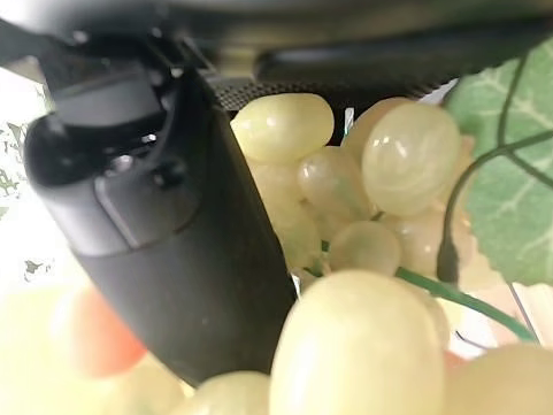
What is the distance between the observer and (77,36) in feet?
0.144

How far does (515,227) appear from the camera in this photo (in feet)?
0.279

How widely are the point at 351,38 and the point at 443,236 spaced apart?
5.8 centimetres

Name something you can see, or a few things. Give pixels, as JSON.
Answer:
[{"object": "grapes", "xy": [355, 387]}, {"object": "green leaf", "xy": [552, 194]}]

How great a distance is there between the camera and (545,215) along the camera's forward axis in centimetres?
8.1

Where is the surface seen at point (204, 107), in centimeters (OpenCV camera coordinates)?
(-1.0, -1.4, 4.8)

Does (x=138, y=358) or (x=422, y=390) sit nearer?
(x=422, y=390)

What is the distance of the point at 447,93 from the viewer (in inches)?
3.11

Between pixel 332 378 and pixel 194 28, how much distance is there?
0.155 ft

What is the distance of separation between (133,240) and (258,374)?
0.032 meters

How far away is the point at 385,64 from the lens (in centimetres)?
5.4

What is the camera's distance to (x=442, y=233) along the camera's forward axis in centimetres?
8.6

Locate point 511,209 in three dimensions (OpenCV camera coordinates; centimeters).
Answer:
(5.6, 0.1, 8.3)

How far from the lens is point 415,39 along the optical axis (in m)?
0.049

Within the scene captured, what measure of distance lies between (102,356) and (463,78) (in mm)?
88

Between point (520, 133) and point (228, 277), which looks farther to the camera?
point (520, 133)

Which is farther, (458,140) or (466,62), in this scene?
(458,140)

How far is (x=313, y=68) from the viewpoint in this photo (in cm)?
5.3
